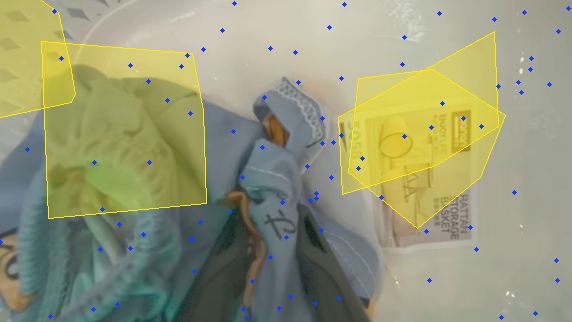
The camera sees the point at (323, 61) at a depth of 10.9 cm.
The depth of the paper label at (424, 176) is 11.3 cm.
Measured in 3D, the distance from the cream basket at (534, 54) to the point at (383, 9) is 5.8 cm.
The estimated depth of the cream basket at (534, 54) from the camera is 9.8 cm.
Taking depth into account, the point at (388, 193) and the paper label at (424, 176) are 1.6 cm apart.
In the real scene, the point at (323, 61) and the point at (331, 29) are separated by 1.2 cm, point to point.
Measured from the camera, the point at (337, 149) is 11.0 cm away.
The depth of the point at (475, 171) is 11.0 cm.
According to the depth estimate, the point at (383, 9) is 10.0 cm from the camera.
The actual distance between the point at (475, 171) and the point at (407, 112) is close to 3.7 cm.
